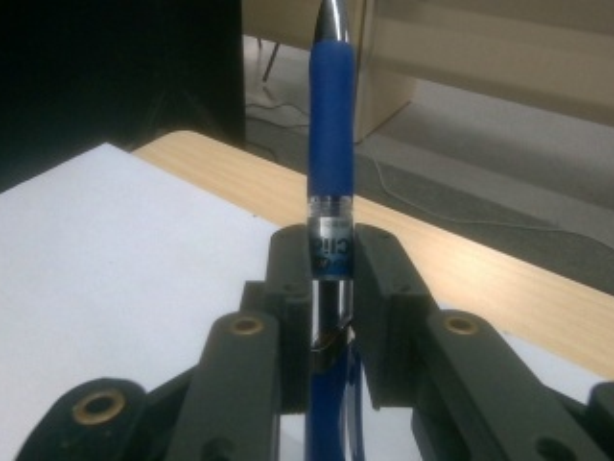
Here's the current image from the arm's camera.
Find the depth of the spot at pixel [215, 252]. about 30.6cm
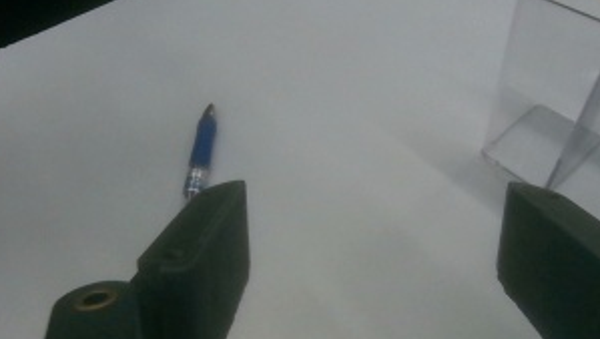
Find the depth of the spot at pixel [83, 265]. about 23.9cm
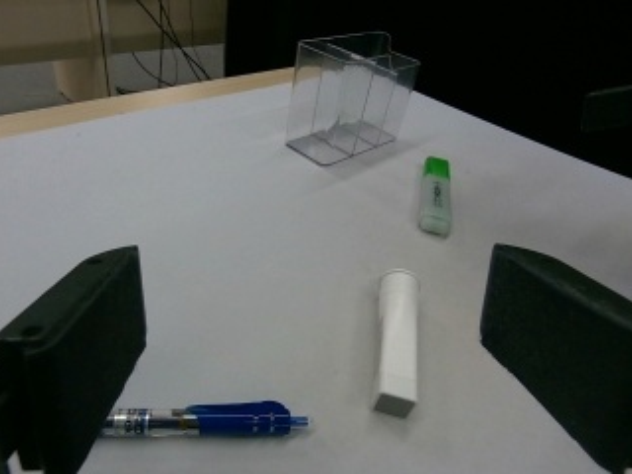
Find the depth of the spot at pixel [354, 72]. about 37.7cm
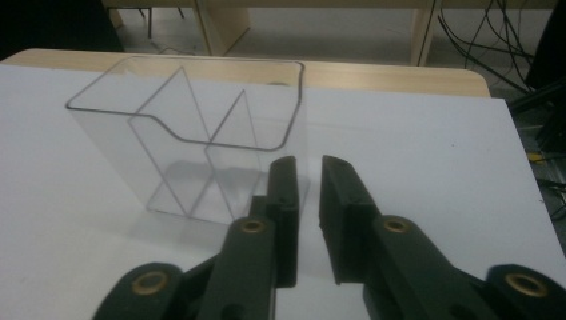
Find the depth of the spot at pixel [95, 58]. about 51.2cm
